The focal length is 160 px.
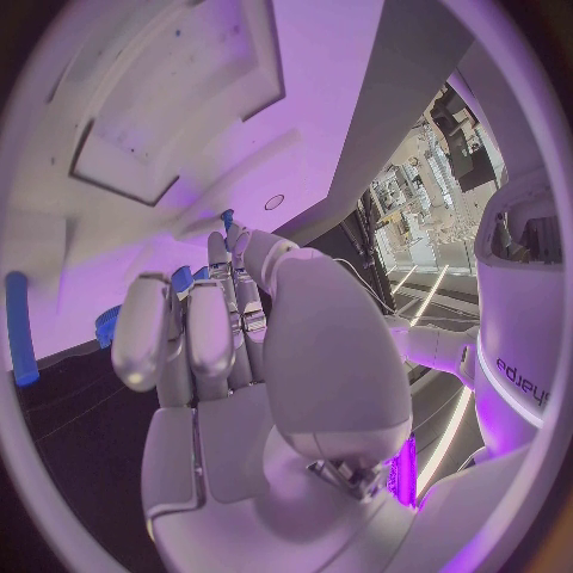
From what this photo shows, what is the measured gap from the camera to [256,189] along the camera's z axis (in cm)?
12.0

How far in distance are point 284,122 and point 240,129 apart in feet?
0.09

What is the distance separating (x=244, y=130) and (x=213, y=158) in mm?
20

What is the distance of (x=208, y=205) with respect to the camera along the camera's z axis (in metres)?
0.10

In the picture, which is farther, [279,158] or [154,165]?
[279,158]

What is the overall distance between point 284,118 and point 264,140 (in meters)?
0.02

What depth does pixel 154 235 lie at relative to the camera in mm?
95

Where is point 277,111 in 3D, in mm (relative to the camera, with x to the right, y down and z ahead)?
(-1, -74, 67)

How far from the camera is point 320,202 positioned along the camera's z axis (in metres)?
0.26

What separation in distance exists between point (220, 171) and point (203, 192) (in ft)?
0.06

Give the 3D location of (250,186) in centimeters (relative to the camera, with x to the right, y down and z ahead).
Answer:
(-2.3, -6.0, 11.3)

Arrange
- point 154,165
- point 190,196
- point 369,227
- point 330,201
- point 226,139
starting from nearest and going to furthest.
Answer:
point 154,165 → point 226,139 → point 190,196 → point 330,201 → point 369,227

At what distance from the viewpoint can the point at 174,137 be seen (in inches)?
1.51

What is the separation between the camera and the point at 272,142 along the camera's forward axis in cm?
8.6

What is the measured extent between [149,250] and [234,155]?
0.292ft

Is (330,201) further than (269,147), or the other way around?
(330,201)

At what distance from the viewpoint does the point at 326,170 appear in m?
0.16

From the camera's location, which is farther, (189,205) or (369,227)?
(369,227)

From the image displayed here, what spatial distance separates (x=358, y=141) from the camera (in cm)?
13.4

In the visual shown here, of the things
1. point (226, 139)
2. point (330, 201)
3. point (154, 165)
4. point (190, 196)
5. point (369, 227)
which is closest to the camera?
point (154, 165)

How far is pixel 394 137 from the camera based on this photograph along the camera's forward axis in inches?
5.98

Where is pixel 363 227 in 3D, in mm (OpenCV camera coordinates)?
(377, -214, 661)

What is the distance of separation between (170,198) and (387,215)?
371.8 cm
